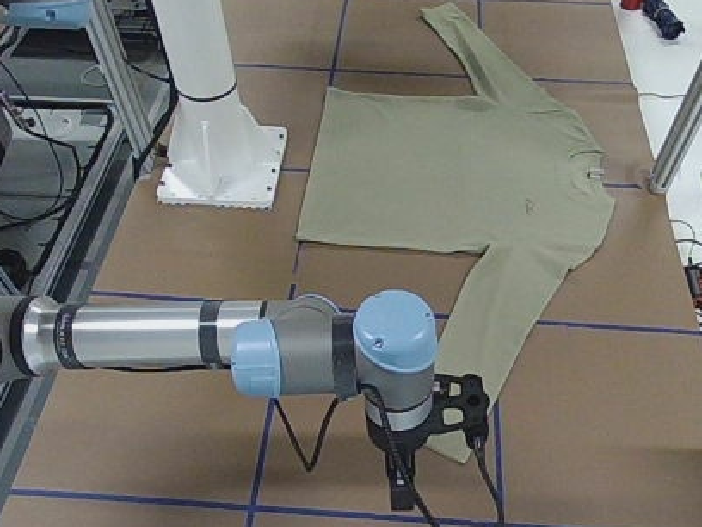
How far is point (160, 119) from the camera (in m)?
1.372
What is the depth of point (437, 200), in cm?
142.4
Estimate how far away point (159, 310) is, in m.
0.726
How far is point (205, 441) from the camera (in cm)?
108.8
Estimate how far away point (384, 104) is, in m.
1.625
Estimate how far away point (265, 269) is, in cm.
131.4
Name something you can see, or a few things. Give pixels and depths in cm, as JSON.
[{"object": "dark folded umbrella", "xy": [668, 24], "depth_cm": 197.0}]
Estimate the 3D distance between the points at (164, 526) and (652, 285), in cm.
102.3
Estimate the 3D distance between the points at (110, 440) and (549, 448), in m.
0.751
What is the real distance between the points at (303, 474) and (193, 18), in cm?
82.3
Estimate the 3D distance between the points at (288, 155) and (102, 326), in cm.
89.7
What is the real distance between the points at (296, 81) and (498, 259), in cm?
78.7
